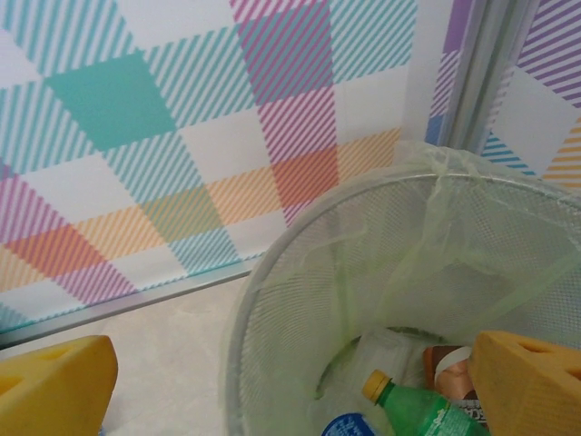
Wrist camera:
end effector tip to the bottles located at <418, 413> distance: 30 cm.
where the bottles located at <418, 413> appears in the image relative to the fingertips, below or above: Below.
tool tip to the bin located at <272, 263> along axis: 13 cm.
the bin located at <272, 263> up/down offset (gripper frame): Down 5 cm.
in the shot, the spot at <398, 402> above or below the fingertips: Below.
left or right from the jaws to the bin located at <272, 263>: Left.
